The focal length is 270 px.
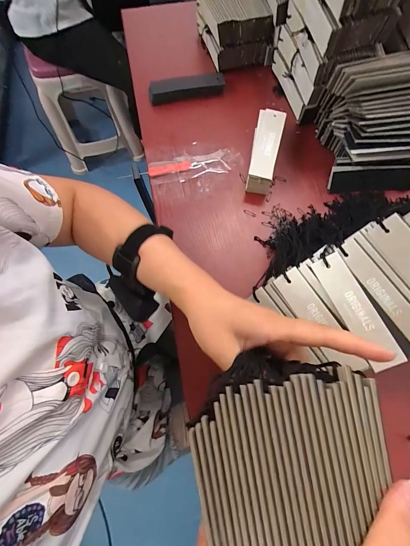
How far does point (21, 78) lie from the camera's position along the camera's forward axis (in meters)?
1.056

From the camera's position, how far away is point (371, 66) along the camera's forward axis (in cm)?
34.0

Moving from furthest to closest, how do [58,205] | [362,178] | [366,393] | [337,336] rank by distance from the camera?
1. [362,178]
2. [58,205]
3. [337,336]
4. [366,393]

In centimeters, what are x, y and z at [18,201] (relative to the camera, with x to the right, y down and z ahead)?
(-17.7, -6.8, 25.5)

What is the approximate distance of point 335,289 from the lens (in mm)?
295

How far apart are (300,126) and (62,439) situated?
53.1 cm

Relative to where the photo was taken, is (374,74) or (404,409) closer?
(404,409)

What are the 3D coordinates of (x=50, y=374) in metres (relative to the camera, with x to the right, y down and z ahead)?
(-0.133, 0.088, 0.233)

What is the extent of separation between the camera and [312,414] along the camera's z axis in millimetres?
161

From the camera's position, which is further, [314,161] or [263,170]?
[314,161]

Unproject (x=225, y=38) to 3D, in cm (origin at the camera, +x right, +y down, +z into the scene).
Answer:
(3.7, -40.9, 46.9)

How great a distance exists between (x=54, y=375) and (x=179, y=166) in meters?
0.325

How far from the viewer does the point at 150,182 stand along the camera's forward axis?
415mm

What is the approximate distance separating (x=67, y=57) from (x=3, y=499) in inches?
45.95

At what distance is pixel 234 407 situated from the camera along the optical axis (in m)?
0.166

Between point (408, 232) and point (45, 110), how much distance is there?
1.362 metres

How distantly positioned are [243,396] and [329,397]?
51 millimetres

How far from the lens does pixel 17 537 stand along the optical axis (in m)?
0.179

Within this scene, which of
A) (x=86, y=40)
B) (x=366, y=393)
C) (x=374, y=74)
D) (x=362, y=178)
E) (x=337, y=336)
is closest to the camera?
(x=366, y=393)

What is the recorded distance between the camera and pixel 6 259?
23.2 cm

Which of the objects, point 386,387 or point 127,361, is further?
point 127,361

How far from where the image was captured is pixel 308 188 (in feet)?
1.336

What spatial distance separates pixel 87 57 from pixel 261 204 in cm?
91.3
